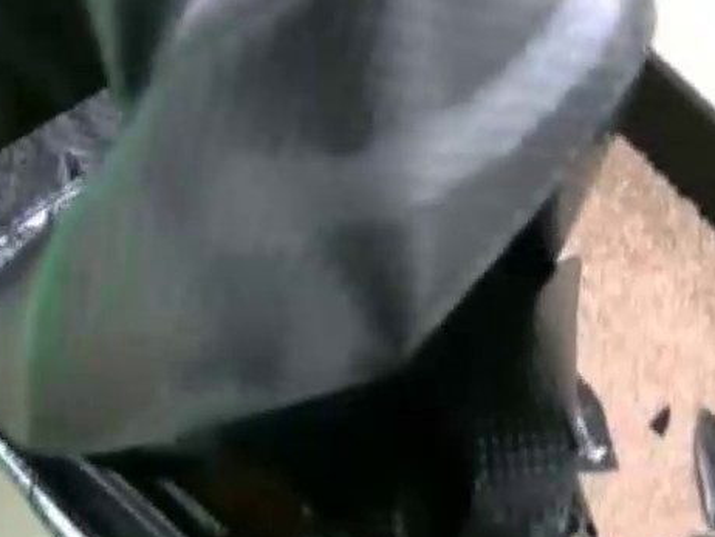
| the spot at (650, 209) range from camera | 53.9 centimeters. |
| spatial distance the spot at (709, 265) to the spot at (698, 104) | 8.7 centimeters. |
| measured depth of the spot at (706, 491) | 44.4 centimeters. |
| the spot at (698, 104) camera range | 53.2 centimeters. |
| the spot at (678, 183) observed depth | 55.9 centimeters. |
| the spot at (709, 265) camera range | 53.7 centimeters. |
| lens-to-spot at (686, 395) distance | 47.4 centimeters. |
| Euclidean the spot at (686, 395)–the spot at (706, 491) | 5.0 centimeters. |
